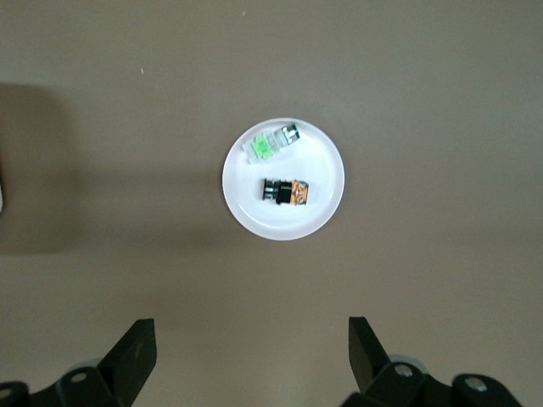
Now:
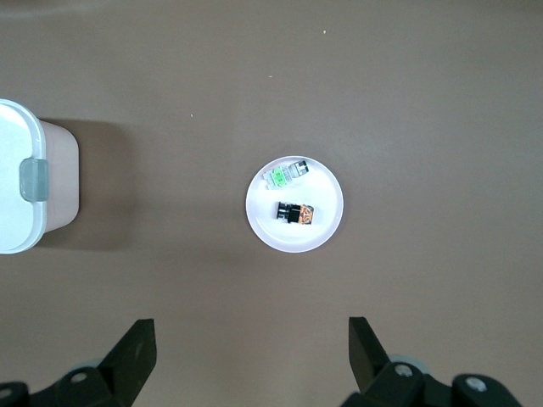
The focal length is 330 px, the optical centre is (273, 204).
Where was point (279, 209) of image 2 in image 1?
[265, 187]
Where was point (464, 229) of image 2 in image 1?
[486, 199]
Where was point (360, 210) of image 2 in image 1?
[364, 183]
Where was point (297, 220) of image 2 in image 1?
[288, 201]
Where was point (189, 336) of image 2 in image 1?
[165, 345]
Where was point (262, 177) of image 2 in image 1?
[241, 148]
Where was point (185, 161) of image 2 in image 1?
[139, 132]
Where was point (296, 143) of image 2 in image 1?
[282, 102]
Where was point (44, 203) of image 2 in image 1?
out of view
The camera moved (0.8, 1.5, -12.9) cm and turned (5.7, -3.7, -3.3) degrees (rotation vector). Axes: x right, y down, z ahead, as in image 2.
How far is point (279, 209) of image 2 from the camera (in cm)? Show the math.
Match in image 1: (265, 187)
Lens distortion: small
Corrected for the turn = (265, 187) rotated by (-5.7, 3.7, 3.3) degrees = (286, 220)
Parallax in y = 220 - 209 = 11 px
Pixels from centre = 220 - 204 = 16 px
Depth = (focal length * move down - pixels from centre * move ahead) / parallax = (330 * 1.5 - 16 * (-12.9)) / 11 = (495 - (-206.4)) / 11 = 701.4 / 11 = 63.8 cm
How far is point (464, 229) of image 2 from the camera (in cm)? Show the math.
Match in image 1: (486, 199)
Lens distortion: small
Corrected for the turn = (486, 199) rotated by (-5.7, 3.7, 3.3) degrees = (518, 246)
Parallax in x = 518 - 464 = 54 px
Pixels from centre = 518 - 273 = 245 px
Depth = (focal length * move right - pixels from centre * move ahead) / parallax = (330 * 0.8 - 245 * (-12.9)) / 54 = (264 - (-3160.5)) / 54 = 3424.5 / 54 = 63.4 cm
